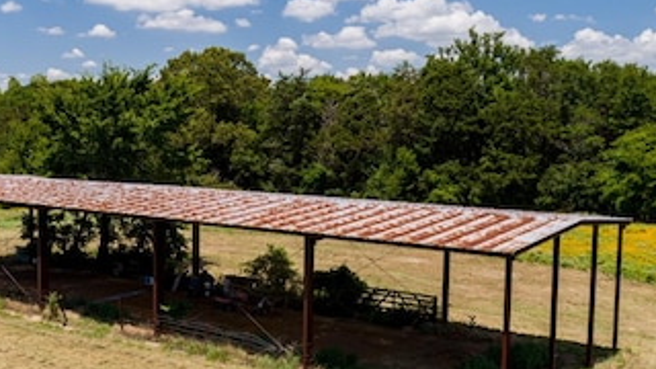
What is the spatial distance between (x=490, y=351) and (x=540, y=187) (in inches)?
1046

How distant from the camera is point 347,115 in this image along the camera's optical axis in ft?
154

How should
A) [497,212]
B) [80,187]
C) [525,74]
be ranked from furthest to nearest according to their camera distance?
[525,74], [80,187], [497,212]

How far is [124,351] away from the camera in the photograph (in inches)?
600

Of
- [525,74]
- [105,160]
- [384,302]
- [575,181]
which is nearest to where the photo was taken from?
[384,302]

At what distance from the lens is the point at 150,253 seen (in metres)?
23.1

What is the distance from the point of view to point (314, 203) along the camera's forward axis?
17640 mm

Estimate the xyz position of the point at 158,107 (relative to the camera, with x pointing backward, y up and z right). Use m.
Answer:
(-31.52, 3.02, -6.67)

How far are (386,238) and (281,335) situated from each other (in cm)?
440

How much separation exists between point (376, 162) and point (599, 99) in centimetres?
1266

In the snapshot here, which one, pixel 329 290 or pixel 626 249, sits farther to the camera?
pixel 626 249

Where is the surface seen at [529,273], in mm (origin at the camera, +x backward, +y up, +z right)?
(-26923, -2914, 6494)

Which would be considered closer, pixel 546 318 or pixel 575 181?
pixel 546 318

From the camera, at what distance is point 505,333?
12.0 metres

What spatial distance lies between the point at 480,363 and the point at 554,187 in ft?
91.1

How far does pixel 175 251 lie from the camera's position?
938 inches

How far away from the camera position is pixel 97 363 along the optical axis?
1430cm

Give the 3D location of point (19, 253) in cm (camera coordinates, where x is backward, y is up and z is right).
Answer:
(-2471, -216, -973)

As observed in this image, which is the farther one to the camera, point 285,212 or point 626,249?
point 626,249

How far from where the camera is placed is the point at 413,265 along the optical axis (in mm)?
27744

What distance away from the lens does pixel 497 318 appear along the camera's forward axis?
1951 cm

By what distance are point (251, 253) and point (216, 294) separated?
9.77 metres

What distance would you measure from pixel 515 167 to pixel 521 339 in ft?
78.9
